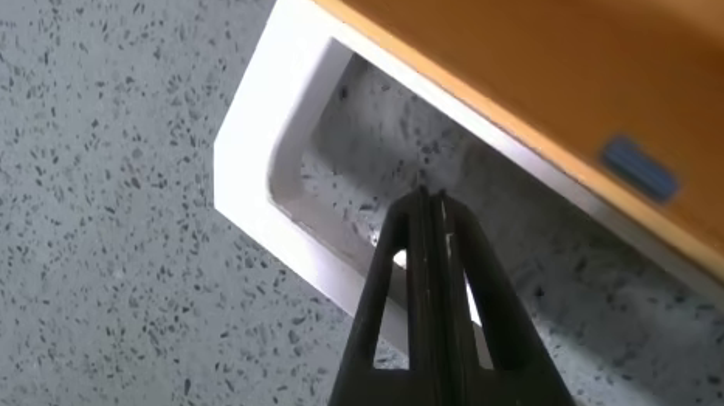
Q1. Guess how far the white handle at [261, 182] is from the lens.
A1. 5.2 inches

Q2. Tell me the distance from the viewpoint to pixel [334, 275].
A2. 5.1 inches

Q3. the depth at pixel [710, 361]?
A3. 4.9 inches

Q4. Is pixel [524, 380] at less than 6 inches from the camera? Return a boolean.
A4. true

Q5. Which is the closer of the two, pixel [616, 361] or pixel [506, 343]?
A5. pixel [506, 343]

